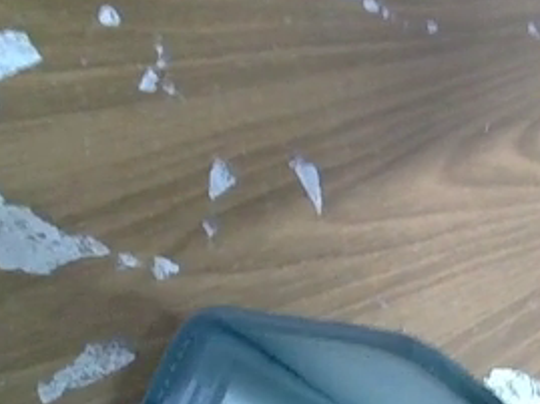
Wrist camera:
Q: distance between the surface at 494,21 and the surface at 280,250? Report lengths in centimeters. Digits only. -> 11.9
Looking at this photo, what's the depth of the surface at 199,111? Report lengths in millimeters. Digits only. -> 184
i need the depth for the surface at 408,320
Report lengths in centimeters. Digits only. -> 20.2
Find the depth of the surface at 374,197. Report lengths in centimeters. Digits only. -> 20.5
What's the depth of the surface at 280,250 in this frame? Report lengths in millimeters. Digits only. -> 186
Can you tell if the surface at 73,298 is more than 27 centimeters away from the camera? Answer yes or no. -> no
